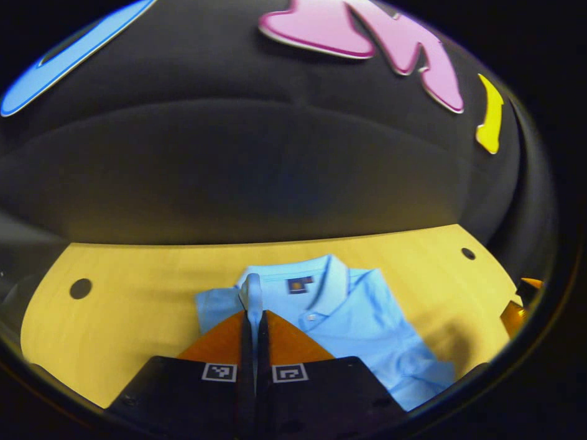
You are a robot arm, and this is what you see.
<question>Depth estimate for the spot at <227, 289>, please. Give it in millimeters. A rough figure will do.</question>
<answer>It's roughly 247mm from the lens.</answer>
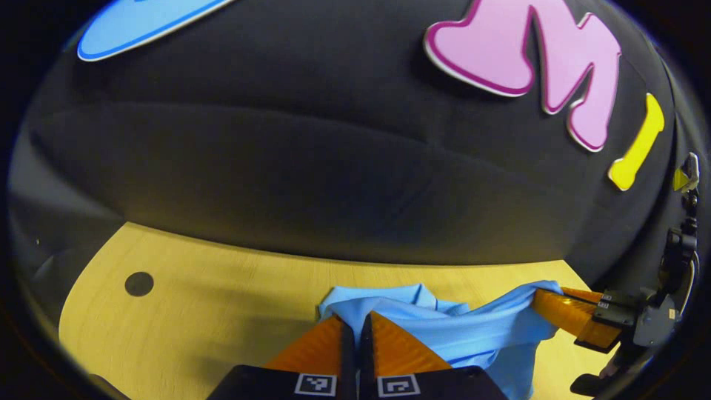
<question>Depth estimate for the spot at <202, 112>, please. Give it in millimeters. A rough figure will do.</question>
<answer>It's roughly 151mm from the lens.</answer>
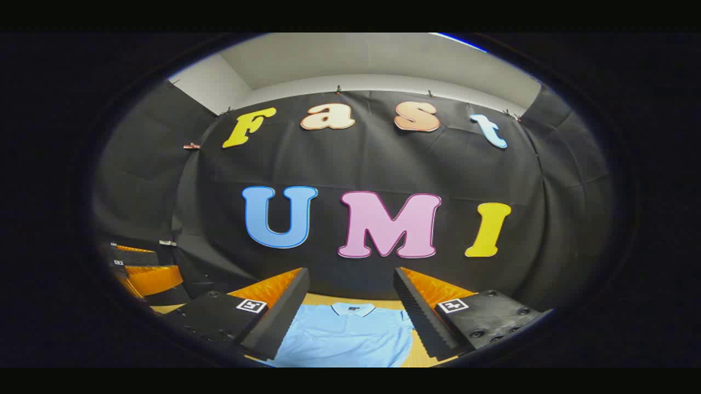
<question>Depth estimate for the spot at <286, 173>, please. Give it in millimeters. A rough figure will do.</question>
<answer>It's roughly 564mm from the lens.</answer>
